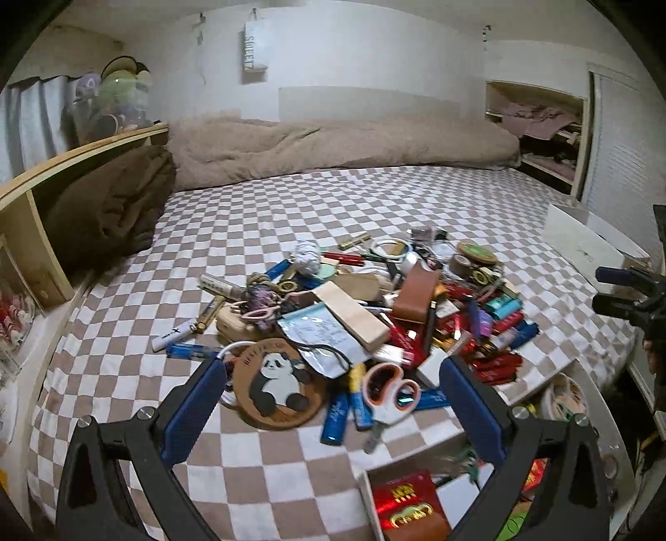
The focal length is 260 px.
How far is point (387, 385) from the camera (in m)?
0.250
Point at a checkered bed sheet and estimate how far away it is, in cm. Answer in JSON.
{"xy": [255, 483], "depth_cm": 17.1}
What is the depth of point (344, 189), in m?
0.816
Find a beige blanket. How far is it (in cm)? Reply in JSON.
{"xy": [216, 151], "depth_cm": 85.1}
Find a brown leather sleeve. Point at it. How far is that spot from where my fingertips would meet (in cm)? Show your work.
Where the fingertips would meet: at (329, 352), depth ≈ 13.1 cm
Brown leather sleeve: at (412, 303), depth ≈ 32.2 cm
Forward = object depth - fingertip depth = 32.2 - 13.1 = 19.1 cm
Right of the fingertips ≈ 10.8 cm
Down from the fingertips ≈ -1.2 cm
Distance = √(forward² + right² + down²) = √(19.1² + 10.8² + (-1.2)²) = 22.0 cm
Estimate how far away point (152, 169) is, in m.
0.565
